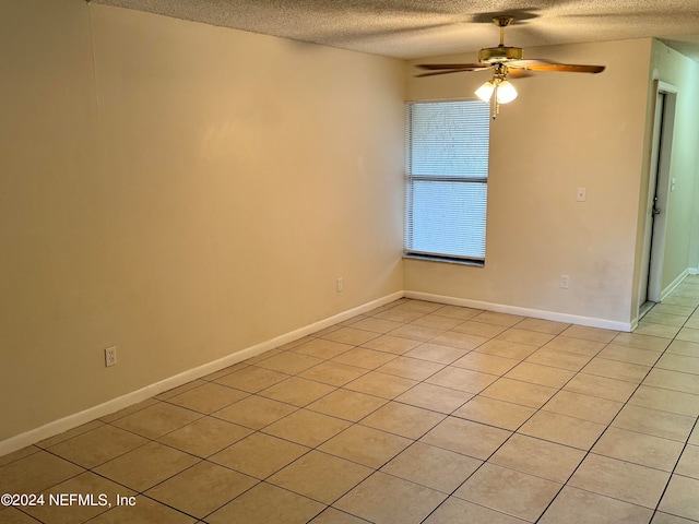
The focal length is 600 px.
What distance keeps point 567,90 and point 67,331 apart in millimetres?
4102

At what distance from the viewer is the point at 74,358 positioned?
3.30 m

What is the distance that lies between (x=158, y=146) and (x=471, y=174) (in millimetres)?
3013

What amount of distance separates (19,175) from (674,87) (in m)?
5.06

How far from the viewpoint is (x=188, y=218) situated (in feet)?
12.6

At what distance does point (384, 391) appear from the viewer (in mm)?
3795

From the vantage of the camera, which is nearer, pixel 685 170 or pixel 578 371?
pixel 578 371

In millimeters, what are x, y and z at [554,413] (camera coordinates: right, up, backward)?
(1182, -873, -3459)

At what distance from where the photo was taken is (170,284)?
3.79m

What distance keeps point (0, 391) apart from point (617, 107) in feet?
15.1

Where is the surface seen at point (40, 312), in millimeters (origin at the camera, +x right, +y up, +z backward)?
(-1604, -264, -3117)

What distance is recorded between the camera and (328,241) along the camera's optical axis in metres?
5.07

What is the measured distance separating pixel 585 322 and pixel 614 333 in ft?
0.89

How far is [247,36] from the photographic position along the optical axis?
4.09 m

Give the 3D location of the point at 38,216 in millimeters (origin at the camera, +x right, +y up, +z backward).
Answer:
(-1583, 231, -3055)

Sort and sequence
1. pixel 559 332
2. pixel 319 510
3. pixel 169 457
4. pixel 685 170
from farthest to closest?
pixel 685 170, pixel 559 332, pixel 169 457, pixel 319 510

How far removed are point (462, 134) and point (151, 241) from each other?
3.16 m

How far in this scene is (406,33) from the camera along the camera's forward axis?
425cm

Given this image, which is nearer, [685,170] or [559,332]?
[559,332]

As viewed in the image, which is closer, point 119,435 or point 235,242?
point 119,435

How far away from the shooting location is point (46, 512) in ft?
8.38

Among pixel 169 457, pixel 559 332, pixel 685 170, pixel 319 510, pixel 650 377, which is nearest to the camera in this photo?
pixel 319 510

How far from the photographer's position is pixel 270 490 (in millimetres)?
2699
